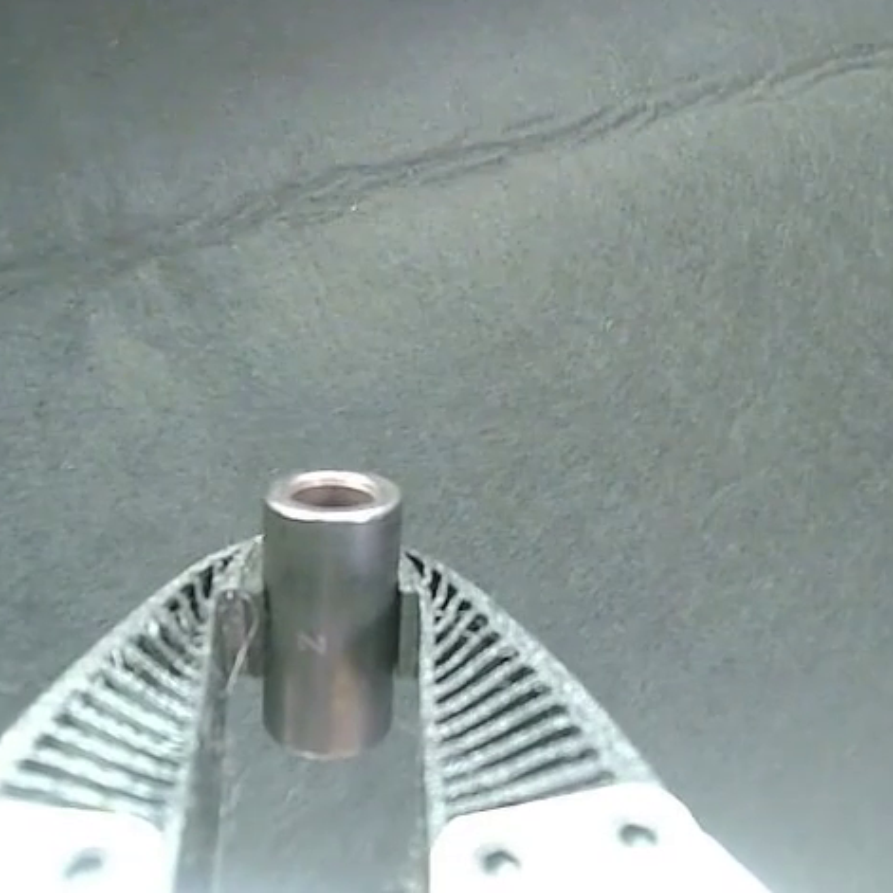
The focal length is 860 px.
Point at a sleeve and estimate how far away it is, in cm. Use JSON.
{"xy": [332, 630], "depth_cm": 11.8}
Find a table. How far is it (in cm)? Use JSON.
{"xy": [605, 270], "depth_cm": 30.3}
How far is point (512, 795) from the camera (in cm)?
8.4
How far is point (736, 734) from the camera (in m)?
0.248
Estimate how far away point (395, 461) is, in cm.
26.4
